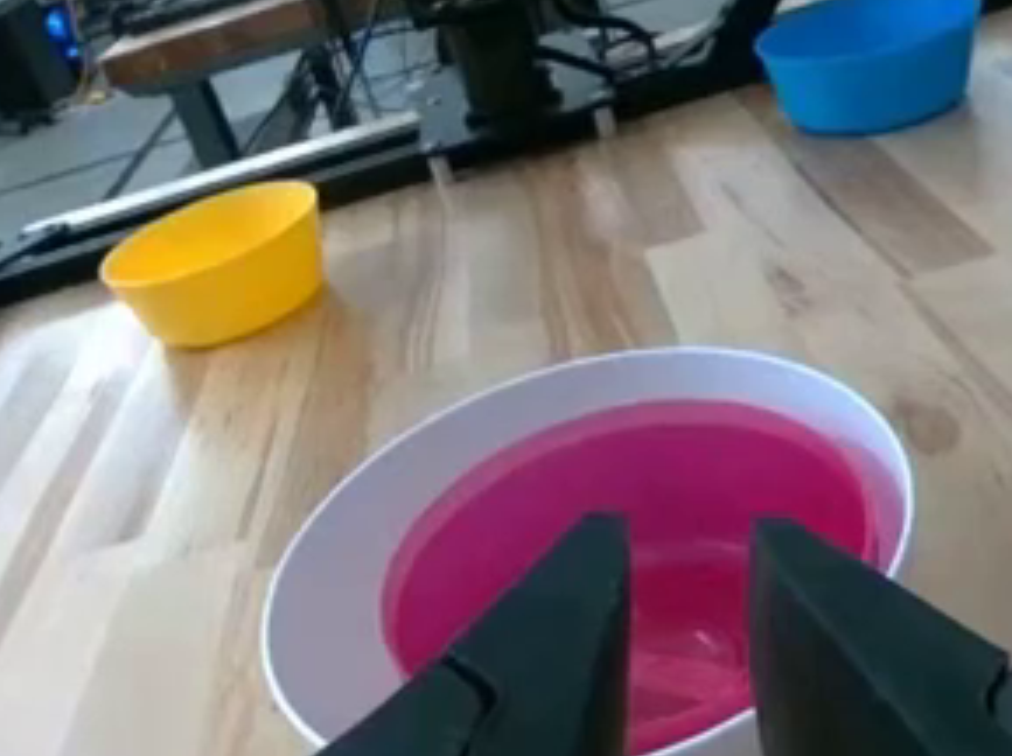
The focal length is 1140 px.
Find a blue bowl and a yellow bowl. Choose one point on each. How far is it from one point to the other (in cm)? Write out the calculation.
Blue bowl: pixel (905, 50), depth ≈ 55.8 cm
Yellow bowl: pixel (218, 267), depth ≈ 54.7 cm
Difference in the image plane ≈ 35.2 cm
Depth difference = 55.8 - 54.7 = 1.1 cm
Straight-line distance = √(difference in the image plane² + depth difference²) = √(35.2² + 1.1²) = 35.2 cm
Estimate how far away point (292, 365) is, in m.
0.533
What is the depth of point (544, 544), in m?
0.320
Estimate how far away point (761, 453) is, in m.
0.300
